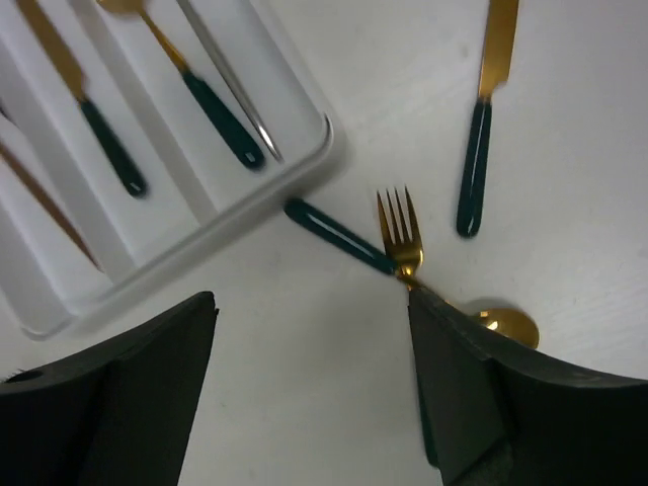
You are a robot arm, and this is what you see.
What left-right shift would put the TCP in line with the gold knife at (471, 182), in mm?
Right by 90 mm.
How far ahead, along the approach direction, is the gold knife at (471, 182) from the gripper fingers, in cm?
~9.6 cm.
